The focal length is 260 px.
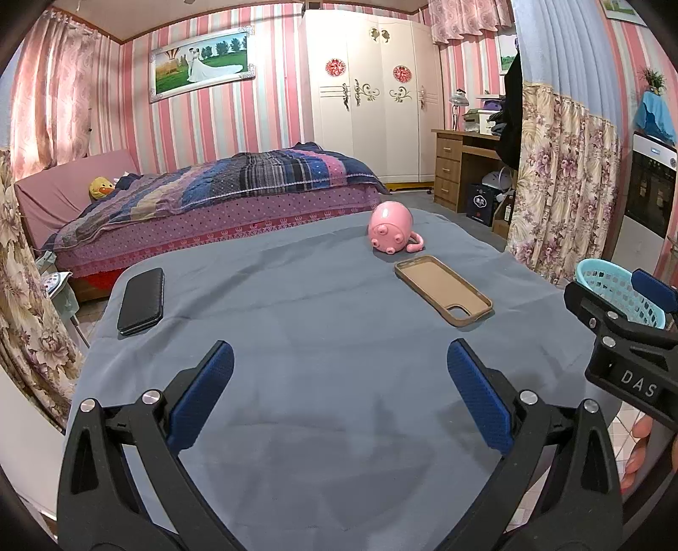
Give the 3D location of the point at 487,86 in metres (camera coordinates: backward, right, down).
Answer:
(-1.773, 1.457, -1.790)

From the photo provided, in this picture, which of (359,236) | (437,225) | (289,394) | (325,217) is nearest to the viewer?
(289,394)

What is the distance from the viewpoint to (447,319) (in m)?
0.284

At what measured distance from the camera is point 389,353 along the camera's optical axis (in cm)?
25.4

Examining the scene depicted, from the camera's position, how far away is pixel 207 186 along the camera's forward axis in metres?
1.152

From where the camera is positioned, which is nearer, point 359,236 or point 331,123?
point 359,236

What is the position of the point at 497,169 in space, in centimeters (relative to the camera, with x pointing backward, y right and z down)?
(-184.5, 137.0, -86.6)

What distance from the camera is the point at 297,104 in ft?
8.649

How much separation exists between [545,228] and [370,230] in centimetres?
90.3

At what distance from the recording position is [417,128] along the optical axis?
2.547 meters

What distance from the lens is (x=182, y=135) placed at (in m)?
2.394

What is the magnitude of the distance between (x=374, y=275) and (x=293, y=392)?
8.46 inches

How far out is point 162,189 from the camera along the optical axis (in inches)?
48.62

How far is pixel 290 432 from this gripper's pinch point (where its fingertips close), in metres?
0.118

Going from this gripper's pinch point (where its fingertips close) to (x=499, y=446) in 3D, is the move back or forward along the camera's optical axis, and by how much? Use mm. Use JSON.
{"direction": "back", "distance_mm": 75}

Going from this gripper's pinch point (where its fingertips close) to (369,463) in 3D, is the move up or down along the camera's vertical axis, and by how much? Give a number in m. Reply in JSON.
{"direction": "down", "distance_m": 0.110}

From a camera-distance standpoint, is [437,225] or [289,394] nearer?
[289,394]

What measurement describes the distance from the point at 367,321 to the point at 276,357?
10.9cm

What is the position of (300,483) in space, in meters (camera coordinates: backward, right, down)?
(-0.142, -0.028, 0.156)

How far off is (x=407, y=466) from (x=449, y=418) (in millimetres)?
57

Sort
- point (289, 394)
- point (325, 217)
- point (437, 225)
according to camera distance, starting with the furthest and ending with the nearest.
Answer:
point (325, 217), point (437, 225), point (289, 394)

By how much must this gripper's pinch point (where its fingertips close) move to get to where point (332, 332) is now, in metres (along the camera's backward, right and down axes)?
(-0.156, -0.006, 0.035)

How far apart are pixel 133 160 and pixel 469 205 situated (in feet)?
12.342

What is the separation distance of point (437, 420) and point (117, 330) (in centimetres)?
42.5

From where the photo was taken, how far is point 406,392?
0.211 metres

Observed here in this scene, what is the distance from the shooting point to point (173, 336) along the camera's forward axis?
27.7 centimetres
